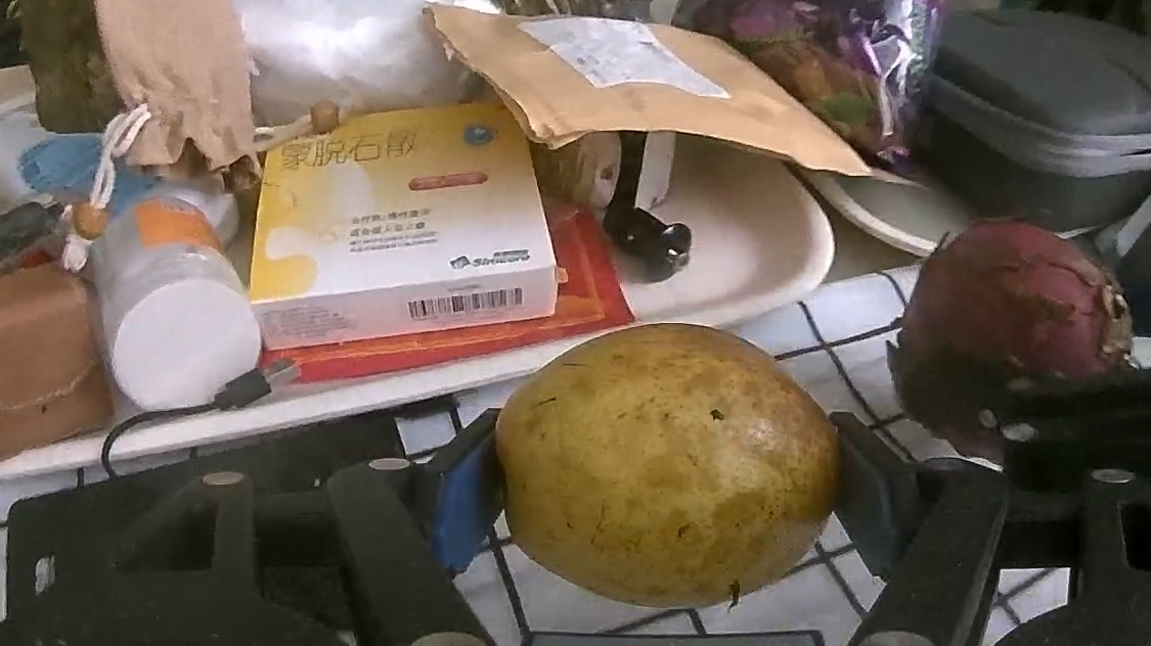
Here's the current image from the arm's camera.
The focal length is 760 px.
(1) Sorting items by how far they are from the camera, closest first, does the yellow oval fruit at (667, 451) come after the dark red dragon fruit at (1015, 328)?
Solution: No
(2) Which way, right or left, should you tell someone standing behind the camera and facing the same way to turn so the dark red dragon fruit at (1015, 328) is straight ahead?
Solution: Right
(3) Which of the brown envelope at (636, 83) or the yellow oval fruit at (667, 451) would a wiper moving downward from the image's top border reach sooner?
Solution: The brown envelope
